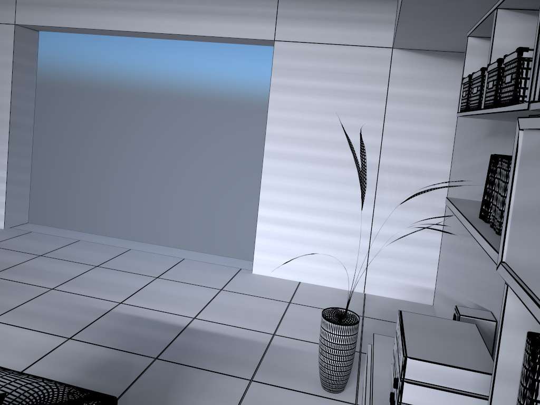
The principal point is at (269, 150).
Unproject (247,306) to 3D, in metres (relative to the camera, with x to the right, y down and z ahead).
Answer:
(-0.18, 1.24, 3.72)

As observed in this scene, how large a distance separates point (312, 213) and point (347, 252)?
1.55ft

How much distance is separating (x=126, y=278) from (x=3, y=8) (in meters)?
3.20

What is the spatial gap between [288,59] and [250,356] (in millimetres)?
2543

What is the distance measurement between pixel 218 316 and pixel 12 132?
323cm

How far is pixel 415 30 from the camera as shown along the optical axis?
3257 millimetres

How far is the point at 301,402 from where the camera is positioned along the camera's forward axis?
2536 mm

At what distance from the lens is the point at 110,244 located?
194 inches

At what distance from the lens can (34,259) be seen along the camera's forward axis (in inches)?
169

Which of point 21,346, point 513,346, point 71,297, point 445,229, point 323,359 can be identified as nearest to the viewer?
point 513,346

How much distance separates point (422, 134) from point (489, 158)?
1345 mm

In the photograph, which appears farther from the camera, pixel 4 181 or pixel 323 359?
pixel 4 181

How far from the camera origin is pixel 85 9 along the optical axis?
4732 mm

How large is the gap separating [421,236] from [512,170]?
10.2 ft

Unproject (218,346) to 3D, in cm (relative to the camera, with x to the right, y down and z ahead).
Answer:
(-34, 128, 305)

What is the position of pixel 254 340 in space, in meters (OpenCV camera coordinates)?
(-0.11, 1.30, 3.17)

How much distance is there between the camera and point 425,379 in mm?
1663

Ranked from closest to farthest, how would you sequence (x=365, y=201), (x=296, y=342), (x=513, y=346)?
(x=513, y=346) → (x=296, y=342) → (x=365, y=201)

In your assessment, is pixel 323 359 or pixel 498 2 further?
pixel 323 359

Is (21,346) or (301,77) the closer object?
(21,346)

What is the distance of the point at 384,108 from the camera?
13.5 ft

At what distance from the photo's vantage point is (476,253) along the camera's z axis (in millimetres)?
2763

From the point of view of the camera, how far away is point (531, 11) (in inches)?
65.9
